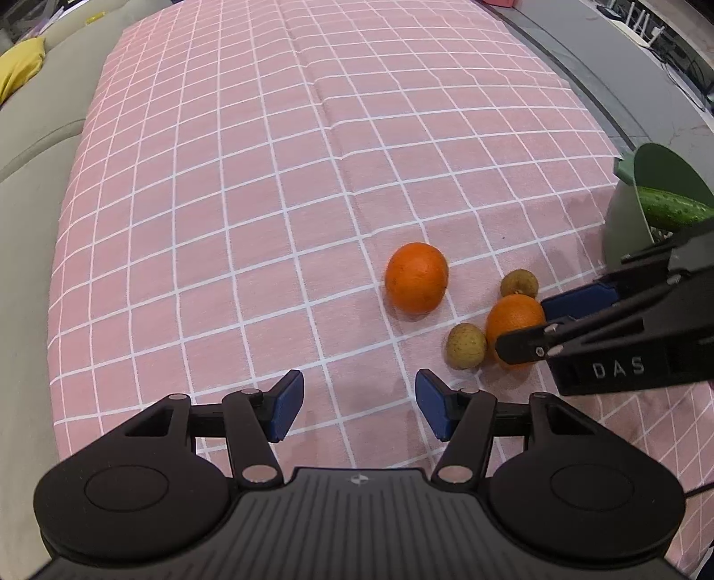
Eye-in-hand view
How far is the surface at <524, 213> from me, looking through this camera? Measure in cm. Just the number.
23.9

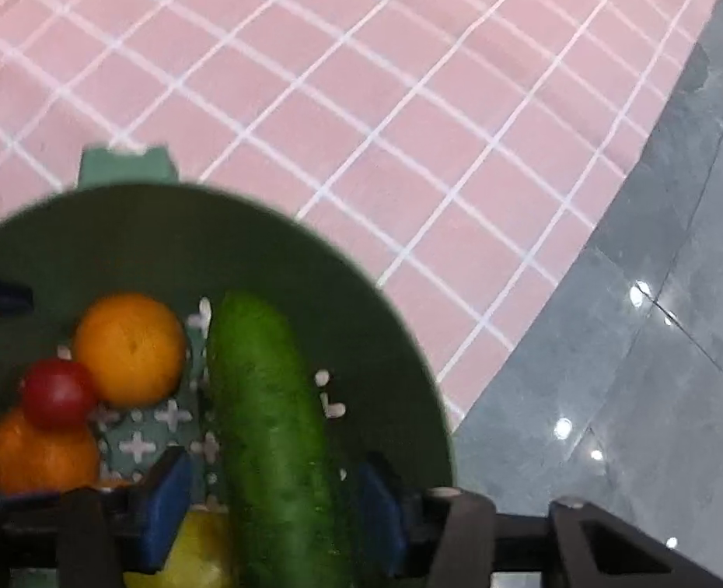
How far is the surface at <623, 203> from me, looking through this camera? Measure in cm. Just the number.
75.3

